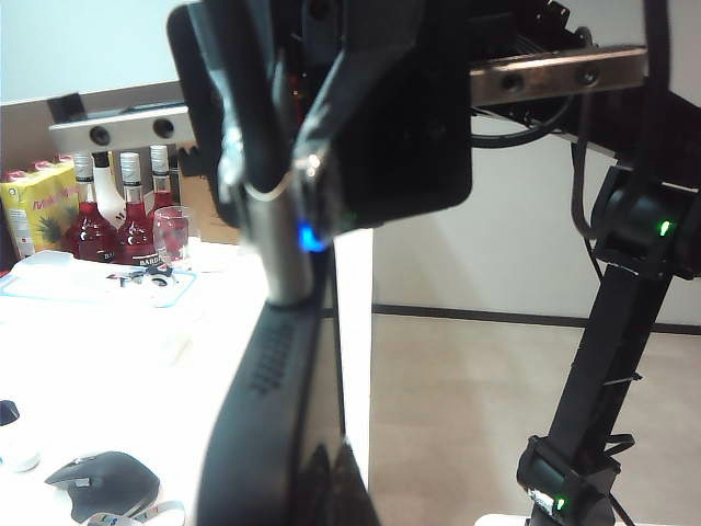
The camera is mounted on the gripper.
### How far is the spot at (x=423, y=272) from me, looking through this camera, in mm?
2464 millimetres.

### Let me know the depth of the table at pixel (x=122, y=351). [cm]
75.9 centimetres.

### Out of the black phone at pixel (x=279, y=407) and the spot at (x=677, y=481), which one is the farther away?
The spot at (x=677, y=481).

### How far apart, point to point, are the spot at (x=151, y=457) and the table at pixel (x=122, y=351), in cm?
20.7 centimetres.

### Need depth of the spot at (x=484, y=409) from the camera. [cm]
189.7 centimetres.

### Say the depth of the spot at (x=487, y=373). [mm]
2117 millimetres.

